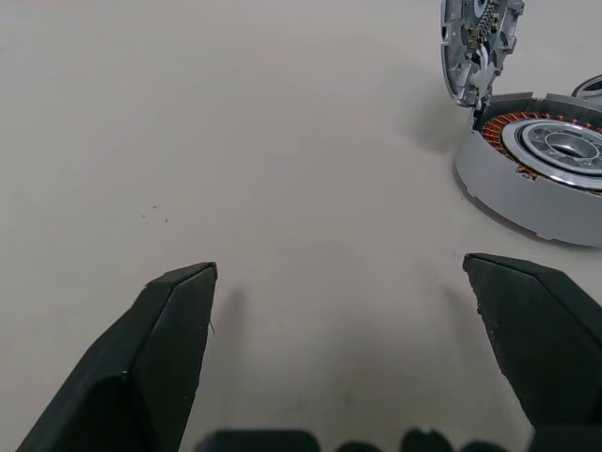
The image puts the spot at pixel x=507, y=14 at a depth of 7.0 inches.
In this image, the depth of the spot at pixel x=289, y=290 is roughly 5.1 inches.
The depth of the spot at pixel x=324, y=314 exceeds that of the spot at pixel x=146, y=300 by 2.1 inches.
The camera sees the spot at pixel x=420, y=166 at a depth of 7.2 inches.
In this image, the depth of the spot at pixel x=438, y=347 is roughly 4.7 inches.
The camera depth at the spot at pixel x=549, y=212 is 5.7 inches.
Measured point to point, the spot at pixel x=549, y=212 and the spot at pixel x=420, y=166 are 2.4 inches apart.
